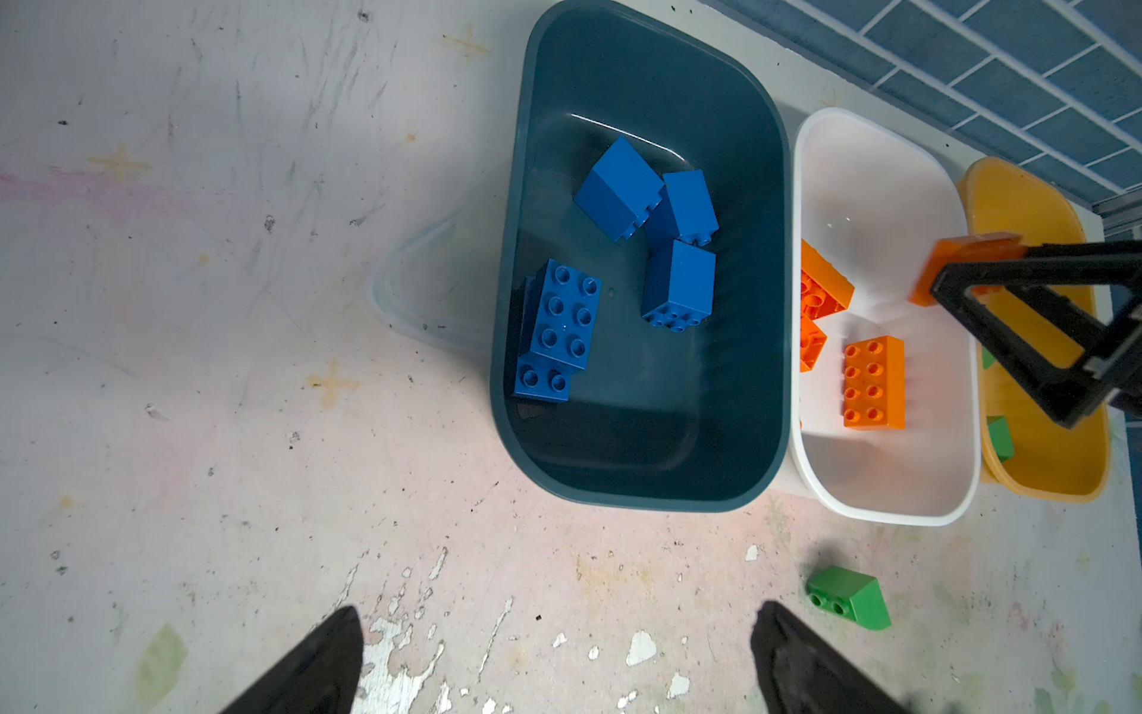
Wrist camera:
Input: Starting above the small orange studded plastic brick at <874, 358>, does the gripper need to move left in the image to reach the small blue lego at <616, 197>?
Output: yes
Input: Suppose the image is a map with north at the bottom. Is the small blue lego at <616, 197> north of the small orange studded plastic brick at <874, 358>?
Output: no
